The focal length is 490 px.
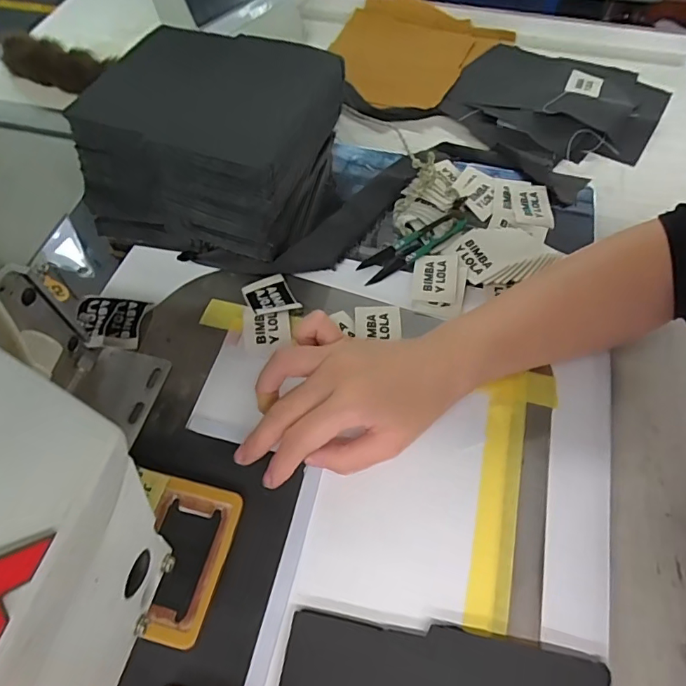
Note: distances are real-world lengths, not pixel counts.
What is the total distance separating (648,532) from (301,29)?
0.623 metres

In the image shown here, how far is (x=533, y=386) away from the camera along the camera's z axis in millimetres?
349

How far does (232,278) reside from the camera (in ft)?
1.307

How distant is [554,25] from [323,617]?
0.709 metres

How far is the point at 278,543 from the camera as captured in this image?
1.024ft

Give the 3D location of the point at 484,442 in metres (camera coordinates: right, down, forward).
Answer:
(0.094, 0.066, 0.327)

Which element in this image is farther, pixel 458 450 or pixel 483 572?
pixel 458 450

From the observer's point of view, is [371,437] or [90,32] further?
[90,32]

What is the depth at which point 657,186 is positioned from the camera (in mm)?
495

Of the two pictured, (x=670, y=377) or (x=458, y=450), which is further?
(x=670, y=377)

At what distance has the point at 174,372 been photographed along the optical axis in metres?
0.354

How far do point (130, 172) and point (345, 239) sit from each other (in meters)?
0.174

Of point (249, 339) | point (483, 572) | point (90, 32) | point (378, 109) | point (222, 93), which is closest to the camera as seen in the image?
point (483, 572)

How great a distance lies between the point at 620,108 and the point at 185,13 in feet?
1.537

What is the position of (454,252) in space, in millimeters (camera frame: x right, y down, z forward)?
(92, -75, 406)

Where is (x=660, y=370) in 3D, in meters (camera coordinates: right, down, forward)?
(0.242, 0.021, 0.374)

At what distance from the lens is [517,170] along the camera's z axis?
47.0 centimetres

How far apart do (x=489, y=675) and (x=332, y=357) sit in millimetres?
192

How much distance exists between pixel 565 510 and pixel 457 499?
68mm

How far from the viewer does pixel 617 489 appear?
0.332m

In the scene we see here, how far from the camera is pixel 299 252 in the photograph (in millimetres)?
395

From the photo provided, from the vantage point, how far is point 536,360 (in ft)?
1.113

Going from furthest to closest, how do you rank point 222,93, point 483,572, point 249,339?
point 222,93, point 249,339, point 483,572
